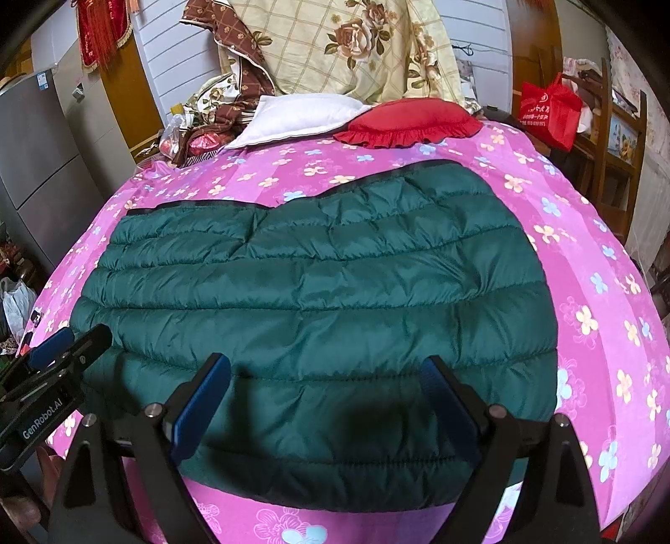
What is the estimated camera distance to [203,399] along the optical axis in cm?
8.2

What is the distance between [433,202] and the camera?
0.186m

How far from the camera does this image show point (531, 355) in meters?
0.103

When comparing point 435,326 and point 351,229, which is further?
point 351,229

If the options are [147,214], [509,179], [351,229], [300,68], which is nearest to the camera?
[351,229]

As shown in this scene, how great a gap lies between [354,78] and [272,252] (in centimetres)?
90.9

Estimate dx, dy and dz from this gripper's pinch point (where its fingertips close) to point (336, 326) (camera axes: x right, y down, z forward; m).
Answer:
(0.006, -0.015, 0.007)

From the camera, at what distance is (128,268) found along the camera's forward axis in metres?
0.205

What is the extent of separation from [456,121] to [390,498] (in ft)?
2.508

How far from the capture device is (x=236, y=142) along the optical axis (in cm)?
63.7

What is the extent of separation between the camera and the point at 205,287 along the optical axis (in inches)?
6.13

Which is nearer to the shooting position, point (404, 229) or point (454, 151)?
point (404, 229)

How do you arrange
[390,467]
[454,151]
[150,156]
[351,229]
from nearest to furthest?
[390,467] < [351,229] < [454,151] < [150,156]

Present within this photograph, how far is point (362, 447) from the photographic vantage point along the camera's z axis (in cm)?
10.3

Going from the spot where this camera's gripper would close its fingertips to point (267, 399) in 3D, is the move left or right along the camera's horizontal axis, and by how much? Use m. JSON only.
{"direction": "left", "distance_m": 0.029}

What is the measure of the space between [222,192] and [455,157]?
19.31 inches

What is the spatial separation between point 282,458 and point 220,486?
48mm

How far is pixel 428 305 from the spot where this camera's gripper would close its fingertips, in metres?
0.067

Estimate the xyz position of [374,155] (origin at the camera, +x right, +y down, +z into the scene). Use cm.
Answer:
(10.8, -27.8, 48.7)

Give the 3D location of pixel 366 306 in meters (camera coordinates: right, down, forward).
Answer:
(0.025, 0.012, 0.146)

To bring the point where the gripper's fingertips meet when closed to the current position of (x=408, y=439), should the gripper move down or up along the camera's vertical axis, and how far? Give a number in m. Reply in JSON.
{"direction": "down", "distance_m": 0.035}

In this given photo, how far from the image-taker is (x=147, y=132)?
98.2cm

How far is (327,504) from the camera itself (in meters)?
0.097

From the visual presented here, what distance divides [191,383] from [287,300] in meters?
0.076

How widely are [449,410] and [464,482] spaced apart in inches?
2.37

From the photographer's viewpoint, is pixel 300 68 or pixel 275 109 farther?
pixel 300 68

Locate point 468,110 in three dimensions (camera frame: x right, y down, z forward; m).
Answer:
(0.516, -0.624, 0.642)
